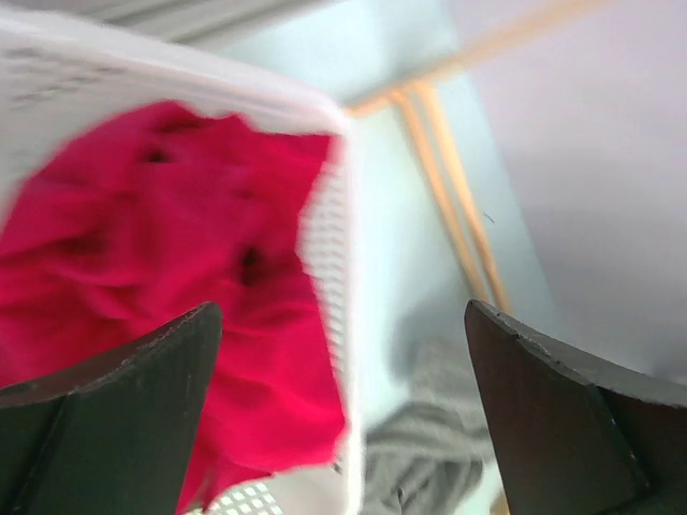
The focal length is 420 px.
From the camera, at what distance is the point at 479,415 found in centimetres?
51.9

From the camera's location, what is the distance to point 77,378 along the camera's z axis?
0.082 metres

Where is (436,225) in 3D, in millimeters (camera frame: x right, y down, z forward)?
(117, -46, 548)

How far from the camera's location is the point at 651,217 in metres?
0.531

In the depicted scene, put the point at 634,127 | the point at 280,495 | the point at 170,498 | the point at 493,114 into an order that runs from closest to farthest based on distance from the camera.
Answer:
the point at 170,498 → the point at 280,495 → the point at 634,127 → the point at 493,114

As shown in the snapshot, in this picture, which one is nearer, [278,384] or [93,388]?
[93,388]

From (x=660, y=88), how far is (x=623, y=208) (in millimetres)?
158

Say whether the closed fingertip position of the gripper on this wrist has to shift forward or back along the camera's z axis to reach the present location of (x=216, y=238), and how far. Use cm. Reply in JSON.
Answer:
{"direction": "forward", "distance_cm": 7.5}

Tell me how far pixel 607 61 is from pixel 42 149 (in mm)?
552

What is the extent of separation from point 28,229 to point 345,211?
0.204 meters

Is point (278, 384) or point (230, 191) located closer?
point (230, 191)

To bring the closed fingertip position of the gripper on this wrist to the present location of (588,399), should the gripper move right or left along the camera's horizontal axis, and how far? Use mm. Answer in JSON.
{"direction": "right", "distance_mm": 45}

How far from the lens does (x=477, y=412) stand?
0.519 m

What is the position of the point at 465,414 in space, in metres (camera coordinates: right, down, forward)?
(0.145, 0.189, 0.511)

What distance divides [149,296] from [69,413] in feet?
0.518

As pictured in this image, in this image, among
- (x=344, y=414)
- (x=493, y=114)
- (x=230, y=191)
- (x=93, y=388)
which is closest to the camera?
(x=93, y=388)

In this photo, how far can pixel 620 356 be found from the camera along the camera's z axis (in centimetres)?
69.1

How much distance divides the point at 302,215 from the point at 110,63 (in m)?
0.155

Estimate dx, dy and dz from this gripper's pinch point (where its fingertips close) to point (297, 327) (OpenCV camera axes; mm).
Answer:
(-29, 25, 118)

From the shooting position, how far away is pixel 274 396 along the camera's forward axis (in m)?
0.266

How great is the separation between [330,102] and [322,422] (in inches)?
9.29

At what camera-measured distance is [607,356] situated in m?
0.712

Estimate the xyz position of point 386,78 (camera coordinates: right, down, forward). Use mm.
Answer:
(47, -216, 495)

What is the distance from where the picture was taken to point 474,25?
1.786ft

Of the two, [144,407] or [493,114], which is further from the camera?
[493,114]

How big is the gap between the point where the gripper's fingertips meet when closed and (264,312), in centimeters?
11.3

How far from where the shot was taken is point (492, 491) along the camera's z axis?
62.2 cm
